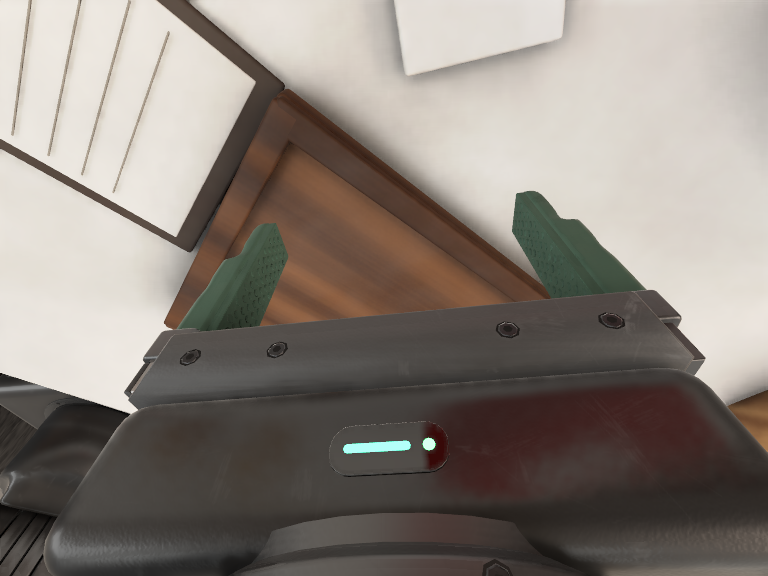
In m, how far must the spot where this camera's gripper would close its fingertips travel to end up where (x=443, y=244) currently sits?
0.06

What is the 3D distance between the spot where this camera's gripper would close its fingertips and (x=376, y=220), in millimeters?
54

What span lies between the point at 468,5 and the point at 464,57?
1.9 cm

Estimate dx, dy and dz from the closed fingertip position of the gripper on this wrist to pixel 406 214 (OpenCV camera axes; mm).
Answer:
(8, -15, 40)

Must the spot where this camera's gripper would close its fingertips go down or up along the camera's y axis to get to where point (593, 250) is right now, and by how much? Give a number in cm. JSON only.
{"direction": "down", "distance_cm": 1.7}

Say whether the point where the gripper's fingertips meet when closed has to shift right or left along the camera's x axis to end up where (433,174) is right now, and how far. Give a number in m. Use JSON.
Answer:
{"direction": "right", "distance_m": 0.026}

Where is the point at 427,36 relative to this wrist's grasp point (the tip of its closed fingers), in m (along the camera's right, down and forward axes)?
(0.015, -0.088, -0.004)

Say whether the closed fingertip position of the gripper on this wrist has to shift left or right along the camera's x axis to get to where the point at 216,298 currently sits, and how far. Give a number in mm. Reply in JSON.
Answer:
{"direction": "left", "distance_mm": 63}

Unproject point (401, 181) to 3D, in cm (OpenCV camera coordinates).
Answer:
(1.1, -6.4, 20.1)

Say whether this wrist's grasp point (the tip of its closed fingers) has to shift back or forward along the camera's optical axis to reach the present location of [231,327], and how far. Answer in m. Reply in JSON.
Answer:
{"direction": "back", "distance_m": 0.048}

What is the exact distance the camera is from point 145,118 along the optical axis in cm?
18.9

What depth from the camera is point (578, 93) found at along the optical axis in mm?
184

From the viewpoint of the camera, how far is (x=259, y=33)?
0.555 feet

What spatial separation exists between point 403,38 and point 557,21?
7.0 cm

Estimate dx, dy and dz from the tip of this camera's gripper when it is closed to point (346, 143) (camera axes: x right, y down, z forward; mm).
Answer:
(-26, -50, 23)

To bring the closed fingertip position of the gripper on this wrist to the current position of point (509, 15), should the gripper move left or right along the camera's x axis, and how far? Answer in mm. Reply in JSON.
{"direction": "right", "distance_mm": 52}

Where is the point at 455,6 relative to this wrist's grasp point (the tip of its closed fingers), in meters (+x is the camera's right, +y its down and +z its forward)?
(0.027, -0.097, -0.011)

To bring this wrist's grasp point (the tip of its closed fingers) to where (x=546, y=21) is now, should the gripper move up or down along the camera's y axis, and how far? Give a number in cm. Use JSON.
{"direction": "up", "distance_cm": 9.2}

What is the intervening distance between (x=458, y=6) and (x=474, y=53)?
0.79 inches

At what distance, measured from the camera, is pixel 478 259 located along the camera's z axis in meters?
0.22
